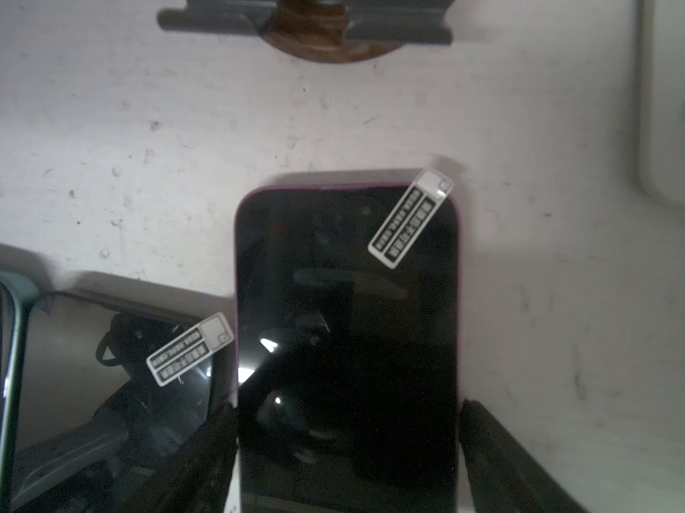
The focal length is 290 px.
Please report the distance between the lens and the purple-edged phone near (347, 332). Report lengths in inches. ~3.6 in
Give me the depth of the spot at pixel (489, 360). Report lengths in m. ~0.095 m
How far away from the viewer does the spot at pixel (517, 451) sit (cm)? ~6.9 cm
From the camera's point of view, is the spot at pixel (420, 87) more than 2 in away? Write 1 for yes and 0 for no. 1
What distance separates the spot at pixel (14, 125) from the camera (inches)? ~4.4 in
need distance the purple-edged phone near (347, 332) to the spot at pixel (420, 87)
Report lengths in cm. ~7.7 cm
